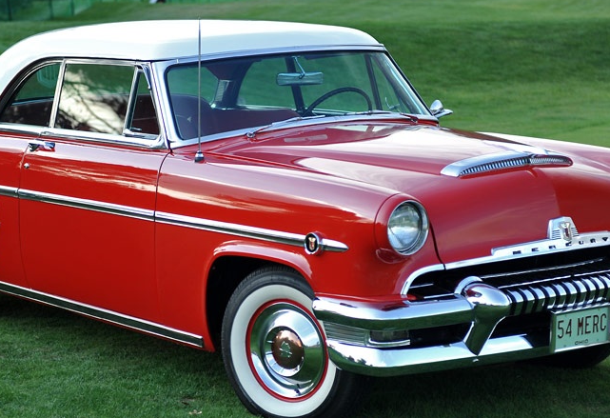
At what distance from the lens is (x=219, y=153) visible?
5008 mm

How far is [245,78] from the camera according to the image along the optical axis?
18.1 ft

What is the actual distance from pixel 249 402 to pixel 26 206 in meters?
1.73

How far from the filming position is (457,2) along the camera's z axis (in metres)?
40.9

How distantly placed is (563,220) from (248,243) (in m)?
1.28

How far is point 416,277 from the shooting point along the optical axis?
4.29 m

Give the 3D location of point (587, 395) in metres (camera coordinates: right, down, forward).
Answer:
(1.26, 0.83, 5.06)

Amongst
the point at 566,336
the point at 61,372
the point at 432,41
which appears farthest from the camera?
the point at 432,41

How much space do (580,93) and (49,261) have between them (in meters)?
16.4

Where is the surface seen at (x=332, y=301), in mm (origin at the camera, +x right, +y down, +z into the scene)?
(106, 354, 4329)

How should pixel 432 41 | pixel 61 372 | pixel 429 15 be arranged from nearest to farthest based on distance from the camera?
1. pixel 61 372
2. pixel 432 41
3. pixel 429 15

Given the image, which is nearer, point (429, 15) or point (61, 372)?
point (61, 372)

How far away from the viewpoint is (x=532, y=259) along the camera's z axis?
4615mm

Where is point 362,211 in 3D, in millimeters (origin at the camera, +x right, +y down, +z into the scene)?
(214, 11, 4259)

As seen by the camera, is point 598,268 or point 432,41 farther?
point 432,41

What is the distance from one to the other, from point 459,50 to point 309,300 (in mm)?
19867

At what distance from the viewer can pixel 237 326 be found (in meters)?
4.77

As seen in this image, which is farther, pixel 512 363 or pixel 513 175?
pixel 512 363

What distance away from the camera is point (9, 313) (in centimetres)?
670

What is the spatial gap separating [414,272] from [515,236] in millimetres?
483

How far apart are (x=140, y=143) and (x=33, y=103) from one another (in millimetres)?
997

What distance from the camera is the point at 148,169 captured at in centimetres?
511

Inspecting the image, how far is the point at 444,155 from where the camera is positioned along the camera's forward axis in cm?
480
